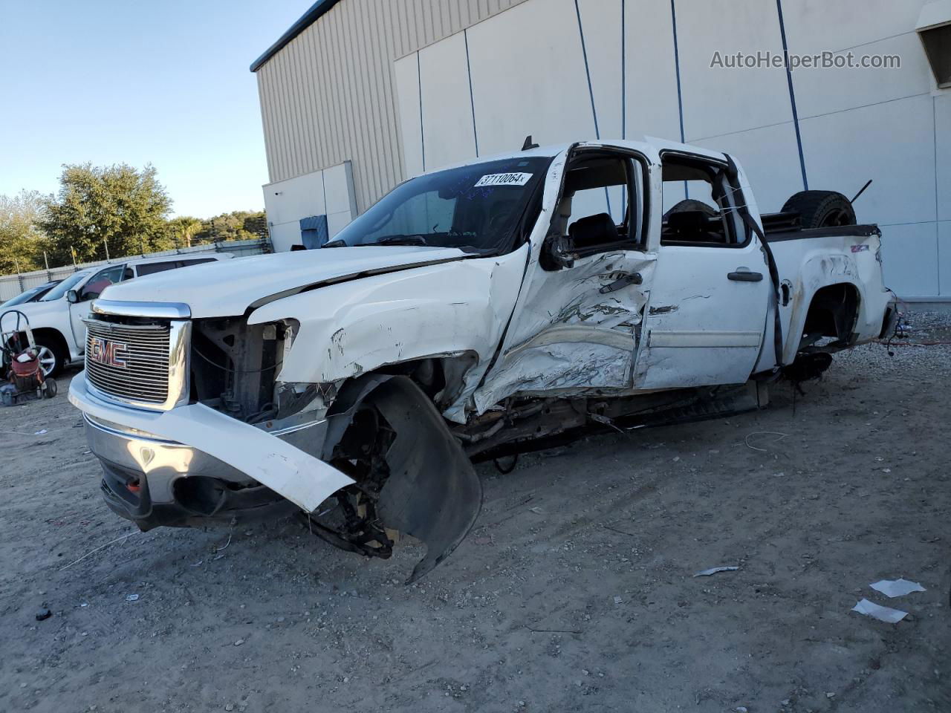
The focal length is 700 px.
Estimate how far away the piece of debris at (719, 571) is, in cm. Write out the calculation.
Edge pixels: (694, 576), (739, 566)
Actual size ≈ 21.2 cm
Size in the image = √((739 - 694)² + (576 - 566)²) = 46 px
Distance = focal length × actual size / size in the image = 700 × 21.2 / 46 = 322.6 cm
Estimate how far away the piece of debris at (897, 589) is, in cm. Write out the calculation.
Edge pixels: (873, 590), (922, 586)
Actual size ≈ 20.1 cm
Size in the image = √((922 - 873)² + (590 - 586)²) = 49 px
Distance = focal length × actual size / size in the image = 700 × 20.1 / 49 = 287.1 cm
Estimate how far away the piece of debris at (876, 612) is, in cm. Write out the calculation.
Edge pixels: (855, 604), (902, 619)
Actual size ≈ 19.2 cm
Size in the image = √((902 - 855)² + (619 - 604)²) = 49 px
Distance = focal length × actual size / size in the image = 700 × 19.2 / 49 = 274.3 cm
